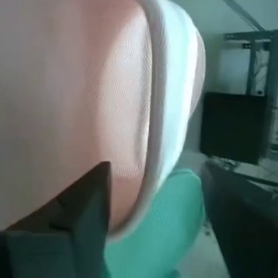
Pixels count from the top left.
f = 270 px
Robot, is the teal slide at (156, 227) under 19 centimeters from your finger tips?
yes
